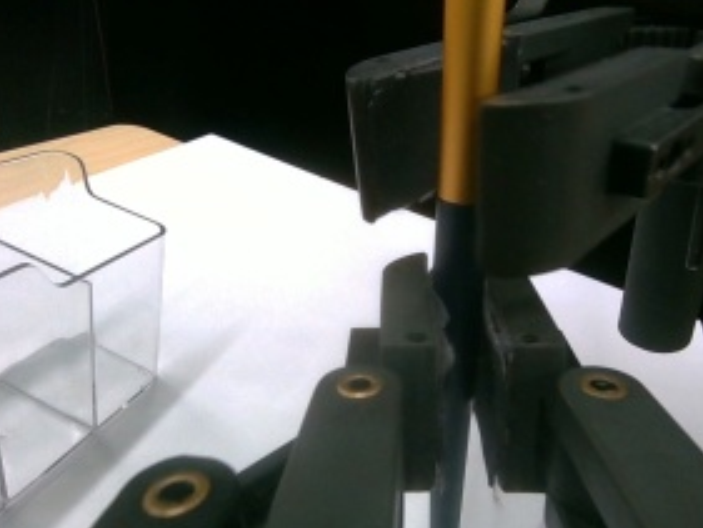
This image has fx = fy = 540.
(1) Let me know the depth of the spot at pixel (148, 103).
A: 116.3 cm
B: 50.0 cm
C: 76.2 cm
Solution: A
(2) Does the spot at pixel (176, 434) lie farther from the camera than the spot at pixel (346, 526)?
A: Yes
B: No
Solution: A
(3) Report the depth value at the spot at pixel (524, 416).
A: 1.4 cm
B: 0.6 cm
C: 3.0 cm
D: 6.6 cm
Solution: D
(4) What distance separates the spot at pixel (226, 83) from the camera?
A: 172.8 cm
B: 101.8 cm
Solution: B
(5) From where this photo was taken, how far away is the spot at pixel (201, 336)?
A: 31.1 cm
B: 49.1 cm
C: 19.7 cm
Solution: A
